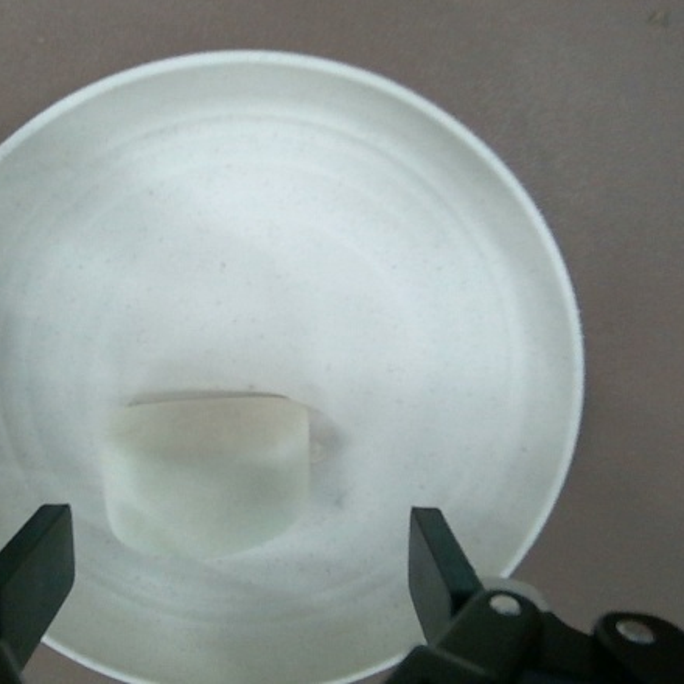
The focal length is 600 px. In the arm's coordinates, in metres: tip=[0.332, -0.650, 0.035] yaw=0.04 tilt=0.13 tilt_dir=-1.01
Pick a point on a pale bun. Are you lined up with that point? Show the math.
Pale bun: at (209, 474)
Going straight down, the gripper lands at: (240, 499)
Error right in the image ≈ -0.010 m
Error up in the image ≈ 0.008 m
Image right, in the arm's axes = (cos(yaw), sin(yaw)) = (cos(0.04), sin(0.04)) = (0.999, 0.040)
Image up, in the arm's axes = (-sin(yaw), cos(yaw)) = (-0.040, 0.999)
Move = error right * image right + error up * image up = -0.010 * (0.999, 0.040) + 0.008 * (-0.040, 0.999) = (-0.010, 0.008) m
Target = tip + move = (0.332, -0.650) + (-0.010, 0.008) = (0.322, -0.642) m
Distance to move = sqrt((-0.010)^2 + 0.008^2) = 0.013 m
Lined up (within 0.02 m)? 0.013 < 0.02, so yes
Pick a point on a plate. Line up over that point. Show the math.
Plate: at (243, 233)
Going straight down, the gripper lands at: (240, 499)
Error right in the image ≈ 0.003 m
Error up in the image ≈ 0.082 m
Image right, in the arm's axes = (cos(yaw), sin(yaw)) = (cos(0.04), sin(0.04)) = (0.999, 0.040)
Image up, in the arm's axes = (-sin(yaw), cos(yaw)) = (-0.040, 0.999)
Move = error right * image right + error up * image up = 0.003 * (0.999, 0.040) + 0.082 * (-0.040, 0.999) = (0.000, 0.082) m
Target = tip + move = (0.332, -0.650) + (0.000, 0.082) = (0.332, -0.568) m
Distance to move = sqrt(0.000^2 + 0.082^2) = 0.082 m
Lined up before the move (within 0.02 m)? 0.082 >= 0.02, so no
